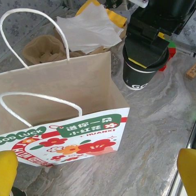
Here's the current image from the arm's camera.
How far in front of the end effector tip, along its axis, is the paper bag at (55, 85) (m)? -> 0.222 metres along the approach axis.
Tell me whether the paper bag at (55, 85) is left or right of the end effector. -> Left for the paper bag at (55, 85).
